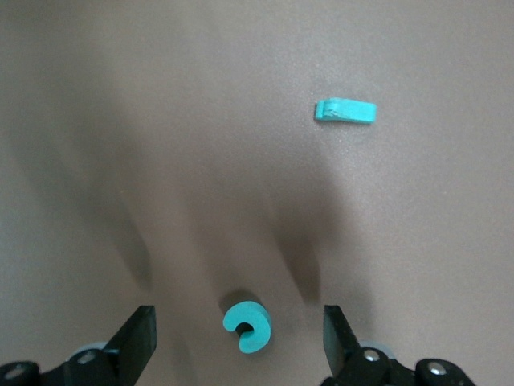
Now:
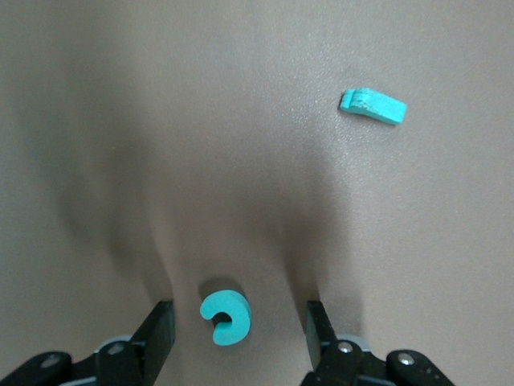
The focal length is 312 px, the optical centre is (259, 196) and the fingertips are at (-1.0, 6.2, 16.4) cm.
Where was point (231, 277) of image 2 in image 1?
[246, 289]
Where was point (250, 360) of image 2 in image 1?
[278, 362]
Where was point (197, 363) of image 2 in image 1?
[228, 373]
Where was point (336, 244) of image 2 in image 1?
[337, 241]
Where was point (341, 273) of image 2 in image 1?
[348, 268]
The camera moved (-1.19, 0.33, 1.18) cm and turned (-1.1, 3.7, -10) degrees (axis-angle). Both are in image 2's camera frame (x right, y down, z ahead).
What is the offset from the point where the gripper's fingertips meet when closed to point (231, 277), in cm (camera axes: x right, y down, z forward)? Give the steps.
Same point in image 1: (246, 289)
Lens distortion: small
Without the rotation = (246, 289) rotated by (1.1, -3.7, 10) degrees = (210, 278)
Disparity in x = 210 - 231 = -21 px
Pixels from centre = 210 - 259 = -49 px
Depth = (focal length * move right - pixels from centre * move ahead) / disparity = (312 * (-1.19) - (-49) * 1.18) / (-21) = (-371.28 - (-57.82)) / (-21) = -313.46 / (-21) = 14.9 cm
Right of the camera = (x - centre x) * depth / focal length = (231 - 259) * 14.9 / 312 = -1.3 cm
Down from the camera = (y - centre y) * depth / focal length = (277 - 196) * 14.9 / 312 = 3.9 cm
From the fingertips = (right, down, depth) - fingertips = (-1.3, 3.9, 14.9) - (-1.0, 6.2, 16.4) = (-0.3, -2.3, -1.5) cm
If I closed now, would that point be between the fingertips? no
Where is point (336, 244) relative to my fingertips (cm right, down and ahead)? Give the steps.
Same point in image 1: (337, 241)
Lens distortion: small
Without the rotation = (337, 241) rotated by (1.1, -3.7, 10) degrees = (308, 245)
Disparity in x = 308 - 336 = -28 px
Pixels from centre = 308 - 259 = 49 px
Depth = (focal length * move right - pixels from centre * move ahead) / disparity = (312 * (-1.19) - 49 * 1.18) / (-28) = (-371.28 - 57.82) / (-28) = -429.1 / (-28) = 15.3 cm
Right of the camera = (x - centre x) * depth / focal length = (336 - 259) * 15.3 / 312 = 3.8 cm
Down from the camera = (y - centre y) * depth / focal length = (244 - 196) * 15.3 / 312 = 2.4 cm
From the fingertips = (right, down, depth) - fingertips = (3.8, 2.4, 15.3) - (-1.0, 6.2, 16.4) = (4.8, -3.8, -1.1) cm
If I closed now, would that point be between the fingertips? no
